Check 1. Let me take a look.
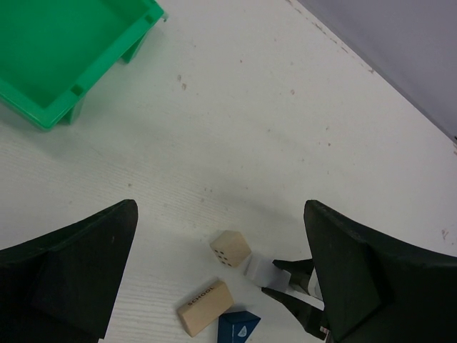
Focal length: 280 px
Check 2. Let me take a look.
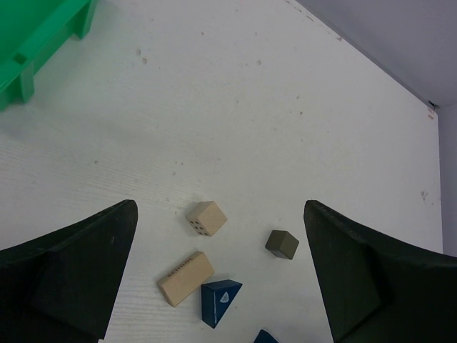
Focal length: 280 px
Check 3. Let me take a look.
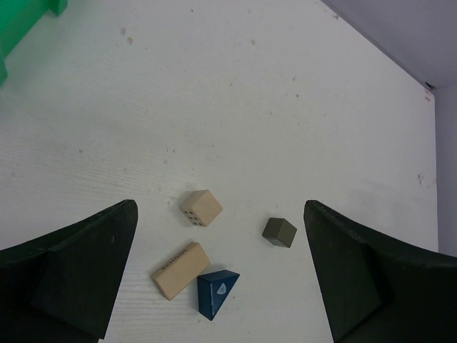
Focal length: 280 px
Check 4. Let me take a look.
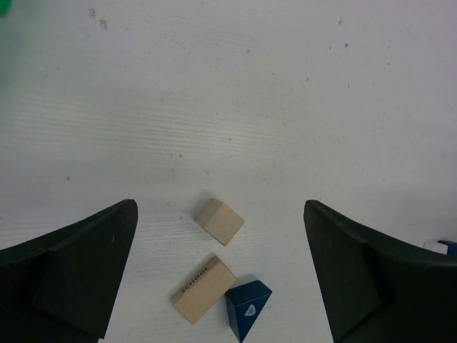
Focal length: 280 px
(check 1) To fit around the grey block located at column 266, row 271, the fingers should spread 33 mm.
